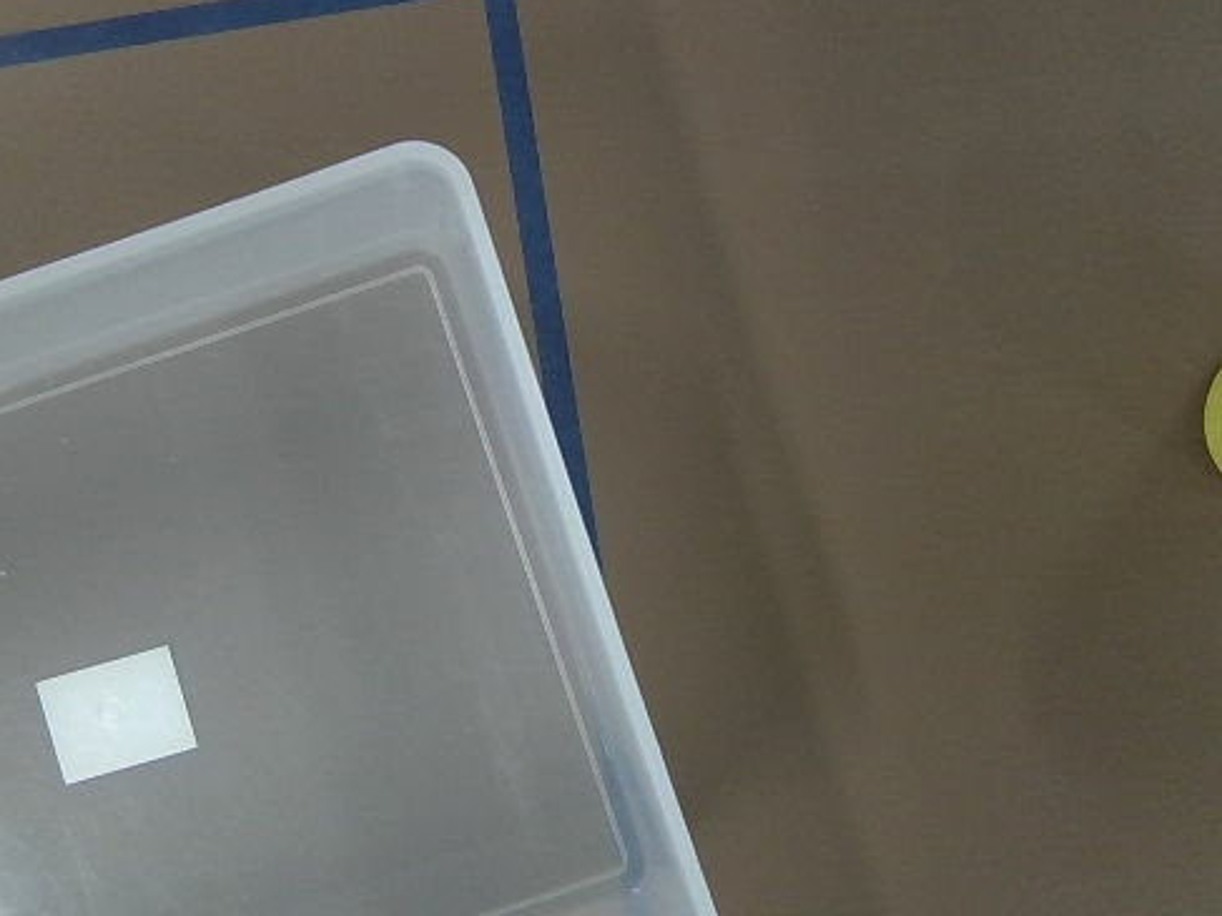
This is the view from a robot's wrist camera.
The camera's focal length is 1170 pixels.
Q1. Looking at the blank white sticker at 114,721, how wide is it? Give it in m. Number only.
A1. 0.045

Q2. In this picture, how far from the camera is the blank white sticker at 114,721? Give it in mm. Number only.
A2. 379

